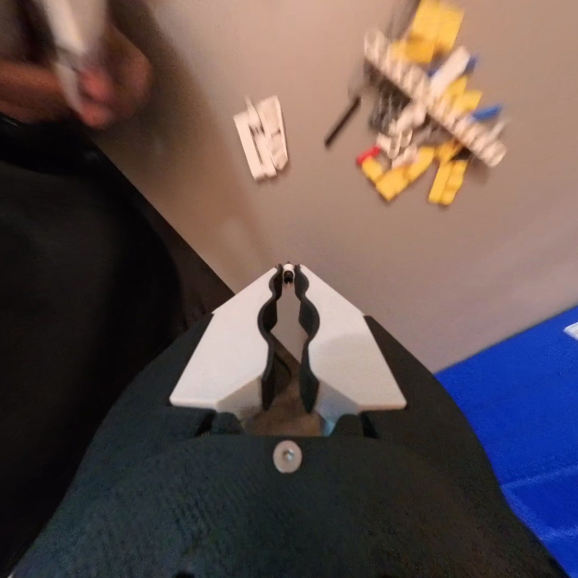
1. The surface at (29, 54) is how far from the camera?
0.123 meters.
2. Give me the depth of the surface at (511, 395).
0.171 meters.
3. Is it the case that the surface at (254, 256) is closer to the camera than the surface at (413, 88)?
No.
